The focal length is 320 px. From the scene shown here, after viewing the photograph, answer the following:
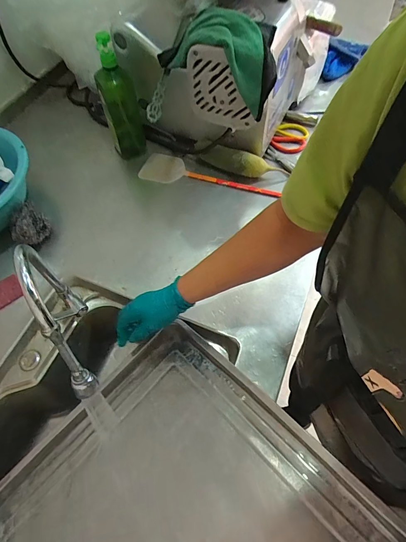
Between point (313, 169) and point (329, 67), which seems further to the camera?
point (329, 67)

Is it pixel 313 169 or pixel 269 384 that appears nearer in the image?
pixel 313 169

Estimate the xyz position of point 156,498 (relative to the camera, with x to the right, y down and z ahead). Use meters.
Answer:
(-0.074, 0.361, 0.507)

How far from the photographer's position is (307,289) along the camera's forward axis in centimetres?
65.9

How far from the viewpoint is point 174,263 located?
69.6 centimetres

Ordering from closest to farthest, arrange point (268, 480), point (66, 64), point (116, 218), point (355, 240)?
point (355, 240) → point (268, 480) → point (116, 218) → point (66, 64)

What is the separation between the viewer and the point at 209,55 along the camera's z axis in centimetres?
60.9

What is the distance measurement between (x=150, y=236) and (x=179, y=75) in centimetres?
35.9

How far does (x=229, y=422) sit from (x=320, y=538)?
186 millimetres

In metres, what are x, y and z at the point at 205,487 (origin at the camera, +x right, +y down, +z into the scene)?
(0.004, 0.335, 0.496)

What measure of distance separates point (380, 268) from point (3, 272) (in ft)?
2.822

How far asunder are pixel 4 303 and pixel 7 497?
0.348 m

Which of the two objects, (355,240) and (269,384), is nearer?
(355,240)

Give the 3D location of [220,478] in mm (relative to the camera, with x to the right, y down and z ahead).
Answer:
(27, 322, 496)

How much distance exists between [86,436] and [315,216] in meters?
0.549

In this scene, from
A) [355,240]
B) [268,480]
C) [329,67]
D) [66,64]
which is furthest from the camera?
[329,67]

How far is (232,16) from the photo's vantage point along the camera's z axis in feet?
2.061

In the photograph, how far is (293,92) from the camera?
0.885 metres

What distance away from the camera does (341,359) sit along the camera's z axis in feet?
1.267

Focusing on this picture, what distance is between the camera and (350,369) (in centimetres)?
37.5

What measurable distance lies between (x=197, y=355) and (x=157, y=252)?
0.245 m

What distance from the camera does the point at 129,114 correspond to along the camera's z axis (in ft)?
2.628

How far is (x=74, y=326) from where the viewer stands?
2.189 ft
